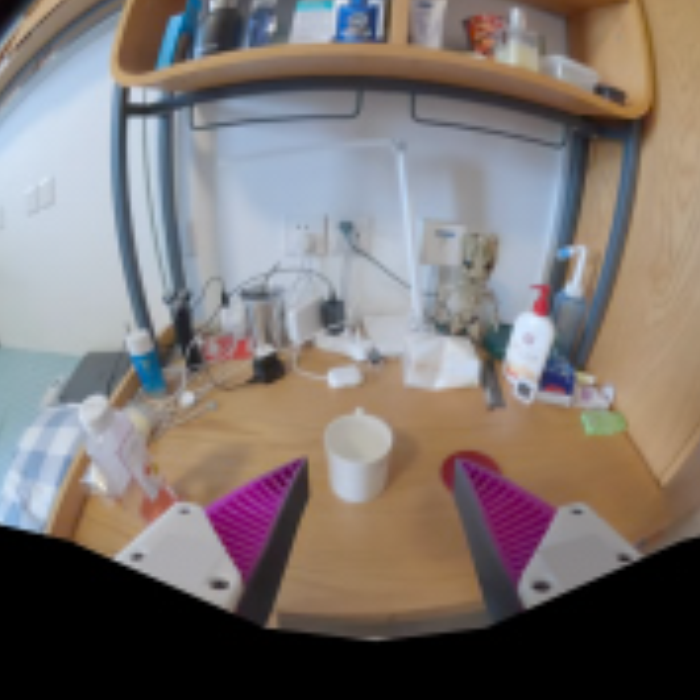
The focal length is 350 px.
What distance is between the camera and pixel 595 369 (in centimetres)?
56.1

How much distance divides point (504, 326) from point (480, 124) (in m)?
0.431

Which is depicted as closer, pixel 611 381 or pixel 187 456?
pixel 187 456

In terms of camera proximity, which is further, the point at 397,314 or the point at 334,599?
the point at 397,314

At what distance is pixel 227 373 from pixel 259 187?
1.183 feet

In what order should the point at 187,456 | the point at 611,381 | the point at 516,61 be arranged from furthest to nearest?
the point at 611,381 → the point at 187,456 → the point at 516,61

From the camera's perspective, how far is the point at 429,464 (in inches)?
17.52

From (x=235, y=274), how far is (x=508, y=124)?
25.74 inches

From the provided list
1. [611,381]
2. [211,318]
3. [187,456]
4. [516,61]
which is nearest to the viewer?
[516,61]

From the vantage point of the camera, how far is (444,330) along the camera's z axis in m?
0.669

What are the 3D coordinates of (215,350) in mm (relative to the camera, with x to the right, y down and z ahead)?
(-271, 3, 660)

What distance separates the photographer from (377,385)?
23.11 inches

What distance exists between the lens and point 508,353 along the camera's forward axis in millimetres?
583

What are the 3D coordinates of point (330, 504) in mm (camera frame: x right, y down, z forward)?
(-27, 189, 394)

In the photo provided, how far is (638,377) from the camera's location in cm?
43.3

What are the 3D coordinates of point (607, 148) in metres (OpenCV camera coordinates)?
(0.484, -0.379, 0.430)

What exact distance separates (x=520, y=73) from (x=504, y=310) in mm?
557

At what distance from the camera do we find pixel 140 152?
21.78 inches

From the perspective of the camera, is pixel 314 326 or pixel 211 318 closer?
pixel 314 326

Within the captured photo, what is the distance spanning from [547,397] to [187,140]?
33.43 inches

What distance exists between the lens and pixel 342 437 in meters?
0.410

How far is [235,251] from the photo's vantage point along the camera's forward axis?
678 mm

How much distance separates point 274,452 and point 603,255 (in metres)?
0.671
